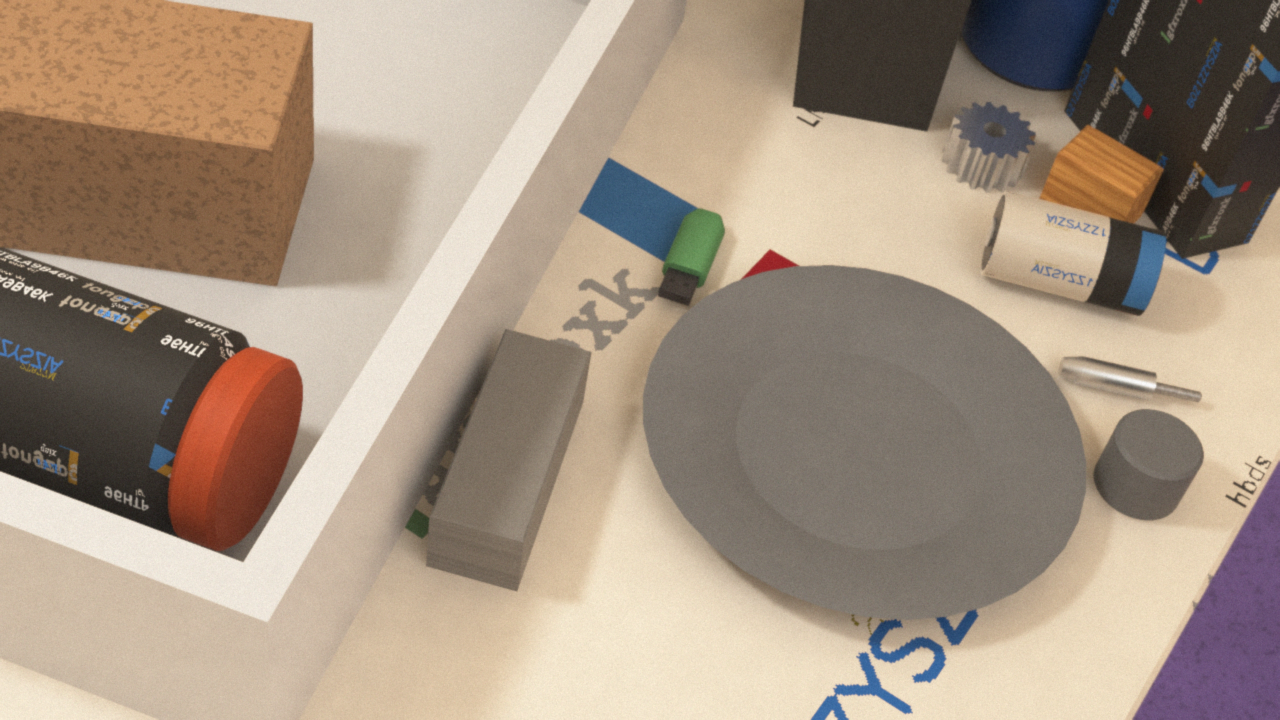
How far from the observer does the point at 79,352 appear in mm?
512

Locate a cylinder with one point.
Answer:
(1148, 464)

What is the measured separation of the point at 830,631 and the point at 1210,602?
108.4 cm

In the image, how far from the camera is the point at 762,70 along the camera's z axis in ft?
2.440

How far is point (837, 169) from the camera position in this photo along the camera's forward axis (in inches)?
27.92

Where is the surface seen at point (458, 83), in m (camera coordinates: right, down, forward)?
(-0.072, -0.110, 0.709)

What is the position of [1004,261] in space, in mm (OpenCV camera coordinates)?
(135, -36, 659)

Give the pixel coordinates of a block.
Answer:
(508, 460)

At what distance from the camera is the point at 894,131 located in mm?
729

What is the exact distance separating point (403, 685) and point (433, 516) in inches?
2.01

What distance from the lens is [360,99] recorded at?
2.281 ft

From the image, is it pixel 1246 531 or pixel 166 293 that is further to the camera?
pixel 1246 531

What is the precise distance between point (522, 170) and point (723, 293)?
98 mm

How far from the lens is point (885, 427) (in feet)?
2.028

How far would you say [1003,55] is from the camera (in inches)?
29.46

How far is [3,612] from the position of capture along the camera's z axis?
49.9 centimetres

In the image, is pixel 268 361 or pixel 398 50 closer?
pixel 268 361

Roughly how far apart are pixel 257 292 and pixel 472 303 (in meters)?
0.106

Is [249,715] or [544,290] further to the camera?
[544,290]
